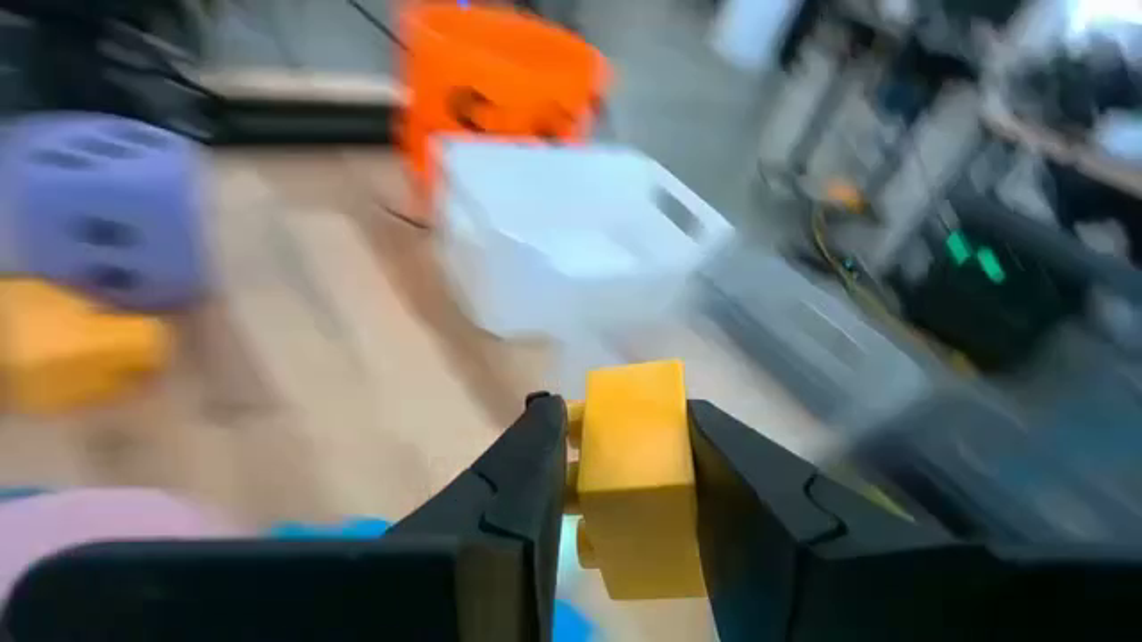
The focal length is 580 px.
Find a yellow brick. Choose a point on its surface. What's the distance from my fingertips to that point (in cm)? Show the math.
Where the fingertips would meet: pixel (627, 422), depth ≈ 10.9 cm
Yellow brick: pixel (636, 468), depth ≈ 9.3 cm
Ahead = object depth - fingertip depth = 9.3 - 10.9 = -1.6 cm
Right of the fingertips ≈ 0.0 cm
Down from the fingertips ≈ 0.5 cm
Straight-line distance = √(ahead² + right² + down²) = √((-1.6)² + 0.0² + 0.5²) = 1.7 cm
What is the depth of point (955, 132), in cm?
295.2
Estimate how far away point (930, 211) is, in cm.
275.8
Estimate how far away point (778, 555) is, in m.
0.065
